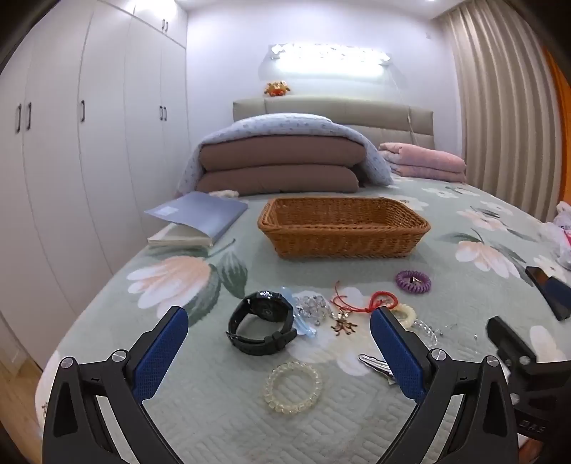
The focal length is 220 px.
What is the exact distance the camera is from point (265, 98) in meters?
1.601

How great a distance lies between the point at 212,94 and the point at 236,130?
1.512 metres

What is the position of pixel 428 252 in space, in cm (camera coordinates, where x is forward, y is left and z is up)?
(35.3, -28.1, -1.6)

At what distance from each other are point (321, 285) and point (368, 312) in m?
0.079

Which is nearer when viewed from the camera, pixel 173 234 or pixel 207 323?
pixel 207 323

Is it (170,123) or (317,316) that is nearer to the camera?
(317,316)

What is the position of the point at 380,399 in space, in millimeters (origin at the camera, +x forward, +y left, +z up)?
(141, -86, -134)

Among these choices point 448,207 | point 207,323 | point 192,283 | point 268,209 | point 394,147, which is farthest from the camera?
point 394,147

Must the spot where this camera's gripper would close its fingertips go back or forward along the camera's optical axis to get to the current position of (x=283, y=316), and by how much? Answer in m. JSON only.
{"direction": "forward", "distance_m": 0.100}

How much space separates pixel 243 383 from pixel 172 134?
6.473 ft

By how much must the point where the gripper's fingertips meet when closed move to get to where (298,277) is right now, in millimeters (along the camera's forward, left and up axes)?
(189, -26, -14)

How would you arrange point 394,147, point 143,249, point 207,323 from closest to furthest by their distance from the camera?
1. point 207,323
2. point 143,249
3. point 394,147

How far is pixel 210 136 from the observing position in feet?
2.364

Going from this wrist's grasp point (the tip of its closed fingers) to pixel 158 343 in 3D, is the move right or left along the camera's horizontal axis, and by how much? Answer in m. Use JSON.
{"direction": "left", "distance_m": 0.050}

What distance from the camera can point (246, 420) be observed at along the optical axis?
136 mm

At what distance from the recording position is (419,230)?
0.297m

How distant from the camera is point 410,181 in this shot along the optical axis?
107.8 cm

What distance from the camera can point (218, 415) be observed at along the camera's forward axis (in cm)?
13.8

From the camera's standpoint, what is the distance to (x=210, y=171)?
792 millimetres

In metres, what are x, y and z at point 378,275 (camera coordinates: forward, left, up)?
(0.307, -0.146, -0.046)

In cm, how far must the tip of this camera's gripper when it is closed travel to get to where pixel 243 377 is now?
10.6

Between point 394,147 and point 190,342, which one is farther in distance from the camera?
point 394,147

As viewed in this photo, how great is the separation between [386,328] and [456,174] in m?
1.729

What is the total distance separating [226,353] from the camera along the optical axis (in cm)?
20.2

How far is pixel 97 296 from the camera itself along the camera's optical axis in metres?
0.282

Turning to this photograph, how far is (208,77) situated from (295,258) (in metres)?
2.202

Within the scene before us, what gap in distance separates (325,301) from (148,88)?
1808 millimetres
